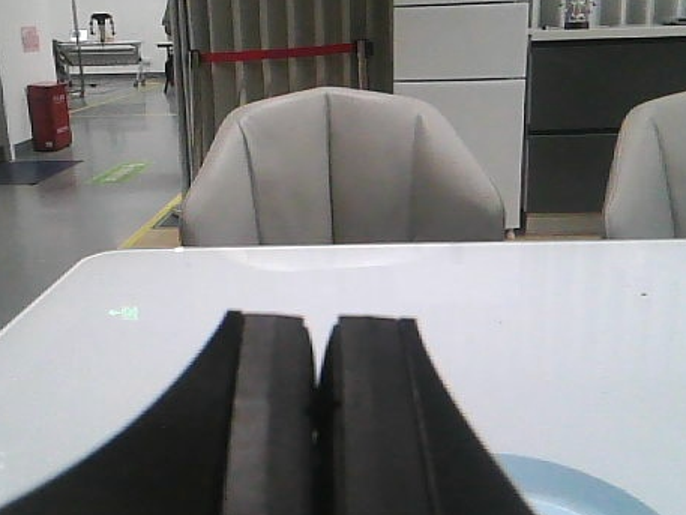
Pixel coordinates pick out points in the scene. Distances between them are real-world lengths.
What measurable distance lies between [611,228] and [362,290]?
405 mm

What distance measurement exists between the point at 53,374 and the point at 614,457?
1.416 ft

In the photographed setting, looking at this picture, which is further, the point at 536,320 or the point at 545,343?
the point at 536,320

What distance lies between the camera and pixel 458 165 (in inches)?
44.45

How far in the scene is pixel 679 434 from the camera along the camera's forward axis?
51.0 cm

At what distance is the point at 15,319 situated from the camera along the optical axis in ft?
2.402

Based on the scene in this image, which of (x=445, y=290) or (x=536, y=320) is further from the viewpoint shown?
(x=445, y=290)

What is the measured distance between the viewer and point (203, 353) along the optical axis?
0.101 metres

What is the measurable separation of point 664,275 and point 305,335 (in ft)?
2.548

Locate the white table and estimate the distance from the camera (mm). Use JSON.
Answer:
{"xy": [442, 311], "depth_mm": 719}

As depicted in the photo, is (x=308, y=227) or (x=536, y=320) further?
(x=308, y=227)

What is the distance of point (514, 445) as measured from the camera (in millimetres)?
503

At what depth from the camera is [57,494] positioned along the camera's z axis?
71 millimetres

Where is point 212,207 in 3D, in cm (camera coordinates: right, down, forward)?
(-19.4, -7.3, 108.5)

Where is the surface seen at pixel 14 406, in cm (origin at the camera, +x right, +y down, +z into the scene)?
(-24.9, 11.2, 56.5)

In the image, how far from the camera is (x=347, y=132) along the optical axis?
1.187 metres

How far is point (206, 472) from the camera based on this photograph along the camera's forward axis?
0.077 meters

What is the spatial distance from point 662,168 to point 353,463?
1091 millimetres
